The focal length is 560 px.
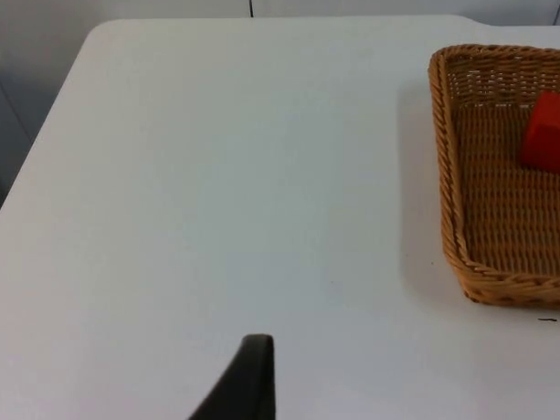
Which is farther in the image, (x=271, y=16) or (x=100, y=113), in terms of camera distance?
(x=271, y=16)

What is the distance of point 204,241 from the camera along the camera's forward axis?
50.2 centimetres

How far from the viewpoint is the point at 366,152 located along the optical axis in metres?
0.57

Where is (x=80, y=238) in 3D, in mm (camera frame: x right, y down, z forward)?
(-179, 26, 511)

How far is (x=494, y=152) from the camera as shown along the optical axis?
53.9 cm

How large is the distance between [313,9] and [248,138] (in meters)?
0.24

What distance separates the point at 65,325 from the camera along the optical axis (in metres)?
0.45

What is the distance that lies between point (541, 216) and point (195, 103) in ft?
1.22

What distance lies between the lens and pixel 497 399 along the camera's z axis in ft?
1.30

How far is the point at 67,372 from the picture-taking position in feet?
1.40

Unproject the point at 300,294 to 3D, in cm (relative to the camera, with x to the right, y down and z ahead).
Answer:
(1.7, 7.0, 46.0)

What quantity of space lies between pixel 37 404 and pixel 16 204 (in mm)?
212

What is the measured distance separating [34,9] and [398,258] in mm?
585

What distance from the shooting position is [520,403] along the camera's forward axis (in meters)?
0.39

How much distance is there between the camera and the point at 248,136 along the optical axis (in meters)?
0.59

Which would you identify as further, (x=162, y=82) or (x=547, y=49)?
(x=162, y=82)

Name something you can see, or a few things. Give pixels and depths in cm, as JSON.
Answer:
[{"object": "cube", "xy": [552, 135], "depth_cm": 48.4}, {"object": "basket", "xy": [445, 189], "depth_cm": 44.5}]

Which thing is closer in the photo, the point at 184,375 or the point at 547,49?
the point at 184,375
